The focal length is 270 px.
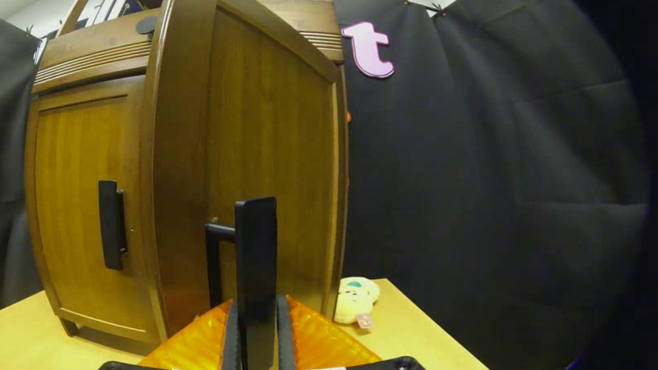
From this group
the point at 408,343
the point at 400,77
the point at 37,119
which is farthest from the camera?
the point at 400,77

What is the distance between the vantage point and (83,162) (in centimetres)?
25.9

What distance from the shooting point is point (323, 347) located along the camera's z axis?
90 millimetres

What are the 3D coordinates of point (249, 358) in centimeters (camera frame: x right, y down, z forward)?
(-3.6, 10.8, 11.0)

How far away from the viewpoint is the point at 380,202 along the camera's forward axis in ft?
3.361

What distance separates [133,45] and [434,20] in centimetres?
140.5

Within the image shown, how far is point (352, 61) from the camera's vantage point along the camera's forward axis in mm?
977

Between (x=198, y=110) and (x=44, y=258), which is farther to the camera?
(x=44, y=258)

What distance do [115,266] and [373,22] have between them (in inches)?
52.42

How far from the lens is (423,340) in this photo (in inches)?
22.50

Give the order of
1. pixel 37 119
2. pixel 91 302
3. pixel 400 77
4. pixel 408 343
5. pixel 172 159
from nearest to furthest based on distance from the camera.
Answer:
pixel 172 159 → pixel 37 119 → pixel 91 302 → pixel 408 343 → pixel 400 77

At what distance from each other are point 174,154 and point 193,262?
0.243ft

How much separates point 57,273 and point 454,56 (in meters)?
1.588

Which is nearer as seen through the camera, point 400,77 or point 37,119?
point 37,119

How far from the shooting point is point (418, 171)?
1034mm

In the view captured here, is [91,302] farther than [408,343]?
No

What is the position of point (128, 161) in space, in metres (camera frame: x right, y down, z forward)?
(-0.272, -0.040, 0.283)

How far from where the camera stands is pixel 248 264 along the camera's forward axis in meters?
0.115

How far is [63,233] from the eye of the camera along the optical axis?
9.90 inches

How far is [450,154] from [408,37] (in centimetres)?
62.6

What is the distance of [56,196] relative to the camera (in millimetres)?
244

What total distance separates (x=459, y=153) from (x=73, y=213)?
1.258m

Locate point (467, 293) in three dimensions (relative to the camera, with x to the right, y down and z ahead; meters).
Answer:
(0.637, 0.503, 0.940)
